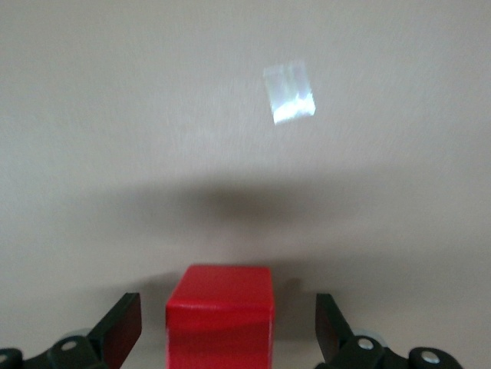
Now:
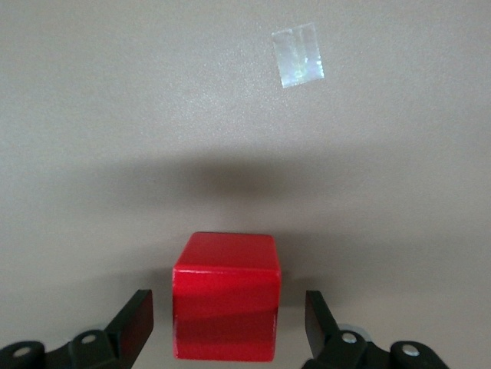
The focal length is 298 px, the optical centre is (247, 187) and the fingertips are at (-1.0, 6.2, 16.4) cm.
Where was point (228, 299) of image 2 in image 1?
[222, 333]
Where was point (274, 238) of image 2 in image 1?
[271, 268]
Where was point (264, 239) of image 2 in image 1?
[260, 272]
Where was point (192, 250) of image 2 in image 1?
[188, 282]
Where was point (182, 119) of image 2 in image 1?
[179, 153]
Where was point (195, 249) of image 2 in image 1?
[191, 282]
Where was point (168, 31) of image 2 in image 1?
[165, 73]
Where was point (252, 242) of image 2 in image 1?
[249, 273]
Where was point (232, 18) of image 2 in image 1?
[225, 59]
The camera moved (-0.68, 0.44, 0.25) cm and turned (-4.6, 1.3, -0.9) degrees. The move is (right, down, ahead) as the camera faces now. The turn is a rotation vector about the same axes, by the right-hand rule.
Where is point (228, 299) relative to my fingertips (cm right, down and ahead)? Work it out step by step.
Same point in image 1: (222, 333)
Lens distortion: small
Corrected for the turn = (222, 333) rotated by (4.6, -1.3, 0.9) degrees = (214, 304)
Shift in x = 214 - 228 = -14 px
Pixels from centre = 214 - 247 = -33 px
Depth = (focal length * move right - pixels from centre * move ahead) / shift = (298 * (-0.68) - (-33) * 0.25) / (-14) = (-202.64 - (-8.25)) / (-14) = -194.39 / (-14) = 13.9 cm
Right of the camera = (x - centre x) * depth / focal length = (228 - 247) * 13.9 / 298 = -0.9 cm
Down from the camera = (y - centre y) * depth / focal length = (299 - 187) * 13.9 / 298 = 5.2 cm
Offset = (right, down, depth) - fingertips = (-0.9, 5.2, 13.9) - (-1.0, 6.2, 16.4) = (0.1, -1.0, -2.5) cm
Between the fingers? maybe
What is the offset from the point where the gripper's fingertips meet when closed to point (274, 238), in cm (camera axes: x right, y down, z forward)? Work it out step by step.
Same point in image 1: (271, 268)
Lens distortion: small
Corrected for the turn = (271, 268) rotated by (4.6, -1.3, 0.9) degrees = (263, 243)
Shift in x = 263 - 274 = -11 px
Pixels from centre = 263 - 247 = 16 px
Depth = (focal length * move right - pixels from centre * move ahead) / shift = (298 * (-0.68) - 16 * 0.25) / (-11) = (-202.64 - 4) / (-11) = -206.64 / (-11) = 18.8 cm
Right of the camera = (x - centre x) * depth / focal length = (274 - 247) * 18.8 / 298 = 1.7 cm
Down from the camera = (y - centre y) * depth / focal length = (238 - 187) * 18.8 / 298 = 3.2 cm
Offset = (right, down, depth) - fingertips = (1.7, 3.2, 18.8) - (-1.0, 6.2, 16.4) = (2.7, -3.0, 2.4) cm
Between the fingers? no
